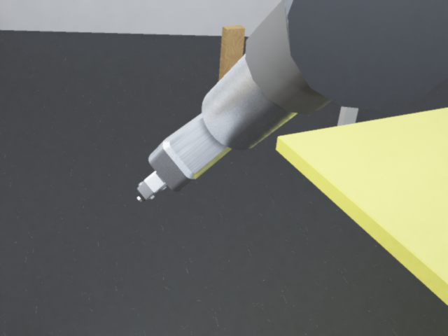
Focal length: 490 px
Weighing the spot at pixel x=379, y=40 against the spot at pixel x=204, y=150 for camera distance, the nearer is the spot at pixel x=379, y=40.
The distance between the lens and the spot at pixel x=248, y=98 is 0.3 m.
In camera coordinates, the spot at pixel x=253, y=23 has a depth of 3.5 m.
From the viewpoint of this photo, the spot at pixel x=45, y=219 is 1.6 m away.
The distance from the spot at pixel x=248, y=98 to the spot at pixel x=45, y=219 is 1.4 m.
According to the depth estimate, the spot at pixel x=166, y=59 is 3.0 m from the camera.
